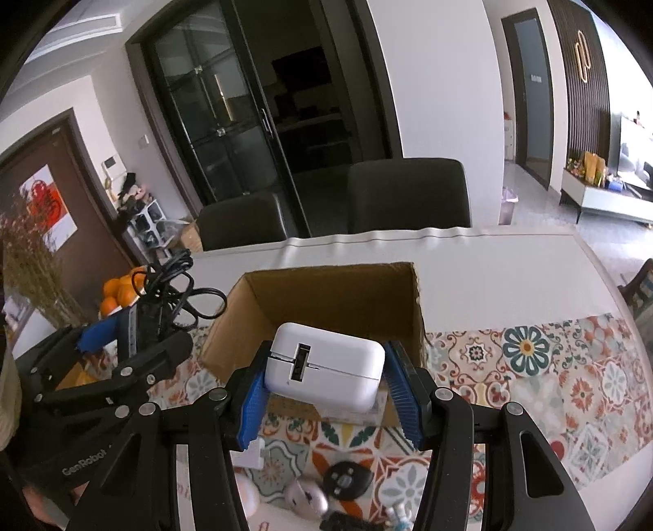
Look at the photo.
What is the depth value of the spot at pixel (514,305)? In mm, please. 354mm.
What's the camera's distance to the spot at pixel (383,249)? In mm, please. That's 553mm.
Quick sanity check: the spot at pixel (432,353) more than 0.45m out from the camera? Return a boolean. false
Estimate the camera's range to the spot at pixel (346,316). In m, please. 0.355m or so.
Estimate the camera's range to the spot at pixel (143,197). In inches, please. 61.5in from the camera.
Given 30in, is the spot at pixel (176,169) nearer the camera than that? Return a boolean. false
